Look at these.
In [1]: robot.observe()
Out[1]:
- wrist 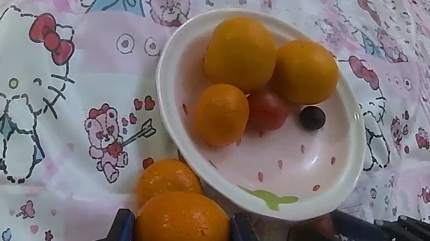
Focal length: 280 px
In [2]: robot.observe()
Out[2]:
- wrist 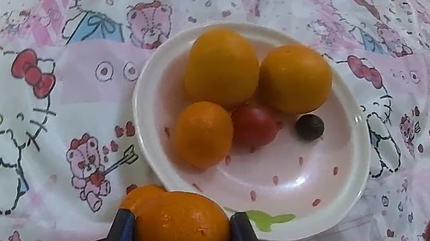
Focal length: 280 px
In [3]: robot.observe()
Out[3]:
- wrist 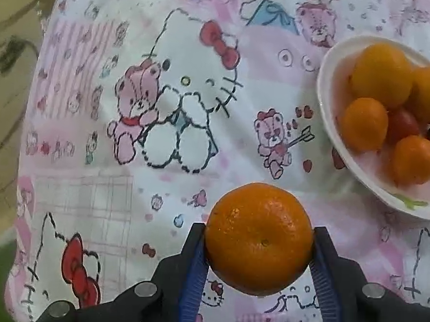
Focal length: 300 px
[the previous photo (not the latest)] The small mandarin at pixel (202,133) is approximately 0.041 metres in width.
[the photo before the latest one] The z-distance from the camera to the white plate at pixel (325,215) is 0.174 metres.
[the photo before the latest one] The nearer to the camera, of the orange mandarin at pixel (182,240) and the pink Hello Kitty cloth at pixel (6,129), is the orange mandarin.
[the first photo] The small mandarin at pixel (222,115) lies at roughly 0.184 metres from the camera.
